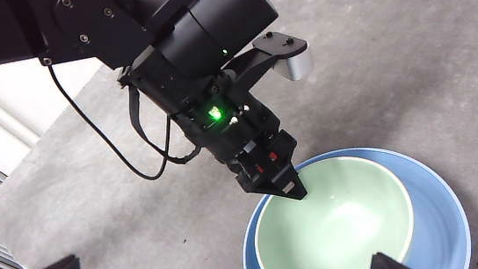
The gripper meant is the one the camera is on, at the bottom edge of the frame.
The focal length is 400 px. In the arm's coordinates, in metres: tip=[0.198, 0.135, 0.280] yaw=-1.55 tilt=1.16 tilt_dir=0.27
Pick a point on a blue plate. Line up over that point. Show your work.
Blue plate: pixel (439, 243)
Going straight down, the gripper lands: below the image
Gap right in the image ≈ 0.070 m
Gap up in the image ≈ 0.121 m
Image right, in the arm's axes = (cos(yaw), sin(yaw)) = (cos(-1.55), sin(-1.55)) = (0.021, -1.000)
Image up, in the arm's axes = (-sin(yaw), cos(yaw)) = (1.000, 0.021)
Move = gap right * image right + gap up * image up = 0.070 * (0.021, -1.000) + 0.121 * (1.000, 0.021) = (0.122, -0.067) m
New position = tip + move = (0.198, 0.135) + (0.122, -0.067) = (0.320, 0.068) m
Distance to move = sqrt(0.122^2 + (-0.067)^2) = 0.139 m
Lined up before the move (within 0.02 m)? 0.139 >= 0.02, so no
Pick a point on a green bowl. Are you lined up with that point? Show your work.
Green bowl: pixel (332, 226)
Going straight down, the gripper lands: below the image
Gap right in the image ≈ -0.013 m
Gap up in the image ≈ 0.156 m
Image right, in the arm's axes = (cos(yaw), sin(yaw)) = (cos(-1.55), sin(-1.55)) = (0.021, -1.000)
Image up, in the arm's axes = (-sin(yaw), cos(yaw)) = (1.000, 0.021)
Move = gap right * image right + gap up * image up = -0.013 * (0.021, -1.000) + 0.156 * (1.000, 0.021) = (0.156, 0.016) m
New position = tip + move = (0.198, 0.135) + (0.156, 0.016) = (0.354, 0.151) m
Distance to move = sqrt(0.156^2 + 0.016^2) = 0.157 m
Lined up (within 0.02 m)? 0.157 >= 0.02, so no
